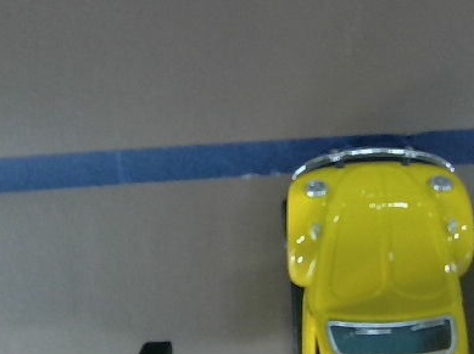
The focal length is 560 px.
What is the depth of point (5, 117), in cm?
15.9
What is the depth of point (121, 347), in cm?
16.8
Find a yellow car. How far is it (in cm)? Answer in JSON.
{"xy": [380, 217], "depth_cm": 13.7}
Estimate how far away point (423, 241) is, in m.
0.136
